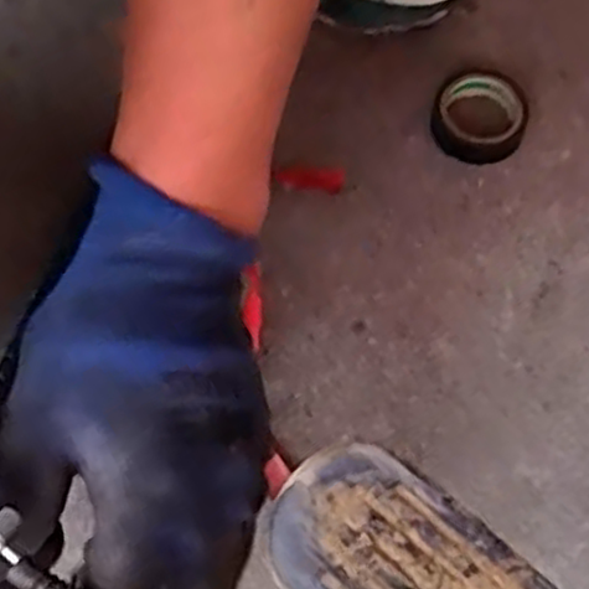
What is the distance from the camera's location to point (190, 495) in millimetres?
263

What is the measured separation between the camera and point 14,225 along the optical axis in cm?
48.2

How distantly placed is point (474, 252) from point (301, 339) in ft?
0.355

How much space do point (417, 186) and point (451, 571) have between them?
1.084ft

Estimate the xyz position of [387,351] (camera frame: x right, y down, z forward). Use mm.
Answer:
(49, 30, 447)

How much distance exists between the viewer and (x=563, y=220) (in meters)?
0.471

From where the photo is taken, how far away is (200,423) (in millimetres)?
268

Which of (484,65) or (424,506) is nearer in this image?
(424,506)

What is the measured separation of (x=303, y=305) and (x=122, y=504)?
20.9cm

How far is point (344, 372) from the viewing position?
1.442 ft

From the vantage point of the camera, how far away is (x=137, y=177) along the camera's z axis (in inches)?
10.82

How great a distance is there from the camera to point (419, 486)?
185mm

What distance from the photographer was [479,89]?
1.627 ft

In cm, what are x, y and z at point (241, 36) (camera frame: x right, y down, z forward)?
(-1.7, -8.2, 27.3)

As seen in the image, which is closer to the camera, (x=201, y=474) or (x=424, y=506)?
(x=424, y=506)

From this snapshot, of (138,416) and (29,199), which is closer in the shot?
(138,416)

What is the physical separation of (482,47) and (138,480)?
0.370 m

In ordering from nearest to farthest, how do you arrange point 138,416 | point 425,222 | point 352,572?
point 352,572 < point 138,416 < point 425,222

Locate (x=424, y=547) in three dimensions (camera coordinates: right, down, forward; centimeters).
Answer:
(2.8, 5.3, 18.1)

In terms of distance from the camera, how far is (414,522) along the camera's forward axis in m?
0.183

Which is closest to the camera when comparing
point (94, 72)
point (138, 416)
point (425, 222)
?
point (138, 416)

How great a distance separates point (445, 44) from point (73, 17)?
0.758ft

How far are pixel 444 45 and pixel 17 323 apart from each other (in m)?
0.295
